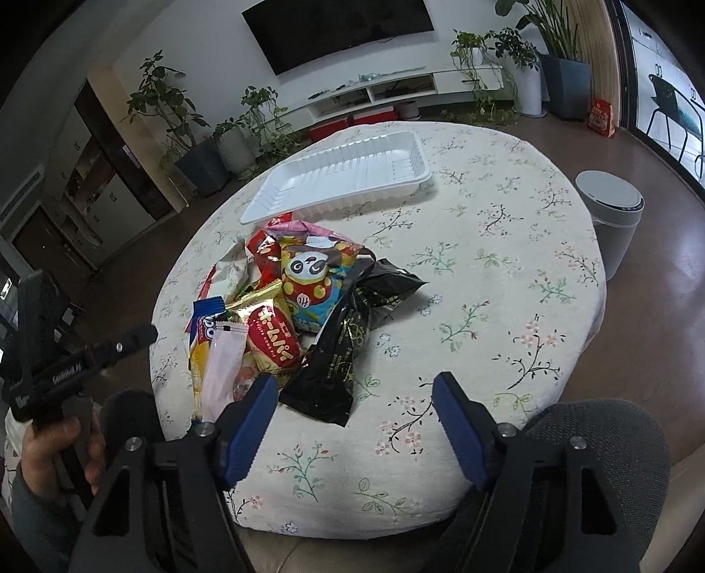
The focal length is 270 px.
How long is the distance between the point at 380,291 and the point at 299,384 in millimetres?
86

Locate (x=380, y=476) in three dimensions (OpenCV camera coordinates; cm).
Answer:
(1.6, 10.0, 13.5)

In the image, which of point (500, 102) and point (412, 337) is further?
point (500, 102)

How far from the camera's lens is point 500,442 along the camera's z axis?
2.53 inches

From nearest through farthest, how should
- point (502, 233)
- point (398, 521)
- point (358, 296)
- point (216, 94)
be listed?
point (398, 521), point (358, 296), point (502, 233), point (216, 94)

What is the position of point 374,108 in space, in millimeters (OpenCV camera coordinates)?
(155, -1477, 1622)

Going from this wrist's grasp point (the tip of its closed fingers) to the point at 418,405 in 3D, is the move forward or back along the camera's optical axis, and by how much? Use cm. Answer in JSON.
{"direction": "forward", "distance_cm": 2.9}

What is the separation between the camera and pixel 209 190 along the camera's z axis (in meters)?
2.084

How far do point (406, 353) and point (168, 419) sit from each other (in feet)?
0.835

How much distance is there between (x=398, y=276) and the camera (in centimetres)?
19.4

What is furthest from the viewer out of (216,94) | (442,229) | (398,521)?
(216,94)

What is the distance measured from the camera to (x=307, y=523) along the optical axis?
5.01 inches

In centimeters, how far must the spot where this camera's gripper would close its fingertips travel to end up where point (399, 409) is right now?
5.1

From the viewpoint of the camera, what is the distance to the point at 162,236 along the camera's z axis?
2165 mm

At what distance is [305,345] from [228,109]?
244.8 cm

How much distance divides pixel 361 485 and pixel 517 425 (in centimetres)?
9.8

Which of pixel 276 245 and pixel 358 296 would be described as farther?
pixel 276 245

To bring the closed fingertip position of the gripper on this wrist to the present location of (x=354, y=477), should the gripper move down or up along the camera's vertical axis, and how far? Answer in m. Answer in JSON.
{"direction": "down", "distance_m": 0.066}

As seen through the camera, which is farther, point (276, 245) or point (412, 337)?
point (276, 245)

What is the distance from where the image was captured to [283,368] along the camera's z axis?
0.601ft

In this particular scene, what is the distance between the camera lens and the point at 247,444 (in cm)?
7.6

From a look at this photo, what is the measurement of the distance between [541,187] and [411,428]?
0.971 feet

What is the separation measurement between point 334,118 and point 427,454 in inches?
86.72

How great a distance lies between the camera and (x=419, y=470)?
131 millimetres

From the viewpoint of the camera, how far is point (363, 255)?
0.720 ft

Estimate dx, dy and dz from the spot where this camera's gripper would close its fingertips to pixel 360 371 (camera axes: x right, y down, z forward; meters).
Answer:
(0.004, 0.011, 0.061)

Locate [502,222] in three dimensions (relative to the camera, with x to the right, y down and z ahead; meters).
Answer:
(0.146, -0.081, 0.227)
